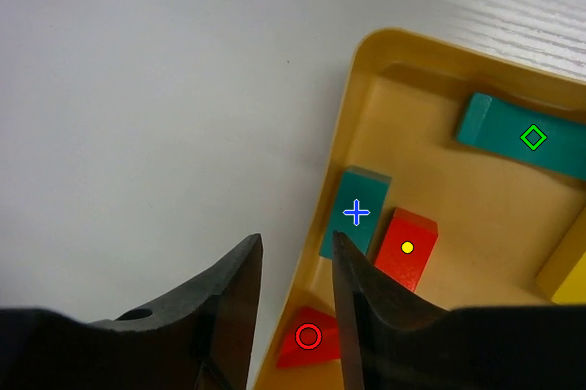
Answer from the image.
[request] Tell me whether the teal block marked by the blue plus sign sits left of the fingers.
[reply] No
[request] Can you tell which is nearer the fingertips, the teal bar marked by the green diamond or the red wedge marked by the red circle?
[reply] The red wedge
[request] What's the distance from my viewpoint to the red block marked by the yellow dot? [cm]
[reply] ~19.9 centimetres
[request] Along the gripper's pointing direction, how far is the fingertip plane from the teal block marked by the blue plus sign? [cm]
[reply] ~4.1 centimetres
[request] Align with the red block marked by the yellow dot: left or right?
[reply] Right
